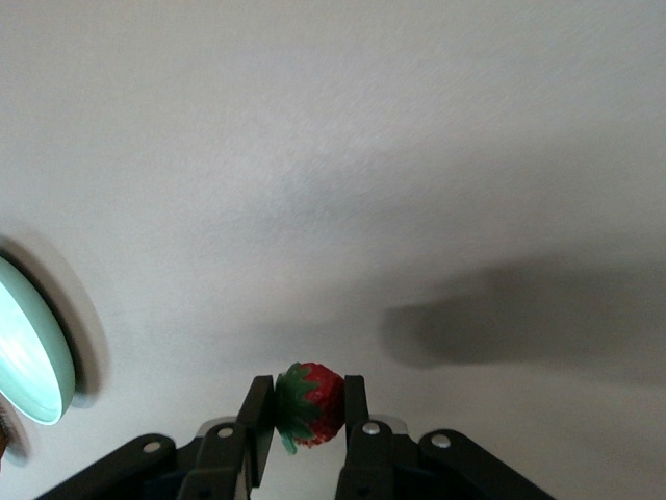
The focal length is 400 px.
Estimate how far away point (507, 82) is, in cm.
13.5
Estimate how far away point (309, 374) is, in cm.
15.5
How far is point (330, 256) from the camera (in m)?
0.20
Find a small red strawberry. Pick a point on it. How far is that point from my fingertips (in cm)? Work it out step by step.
Where the fingertips would meet: pixel (309, 398), depth ≈ 16.4 cm
Small red strawberry: pixel (313, 405), depth ≈ 14.5 cm
Ahead = object depth − fingertip depth = 14.5 − 16.4 = -1.9 cm
Right of the fingertips ≈ 0.3 cm
Down from the fingertips ≈ -0.4 cm
Distance = √(ahead² + right² + down²) = √((-1.9)² + 0.3² + (-0.4)²) = 2.0 cm
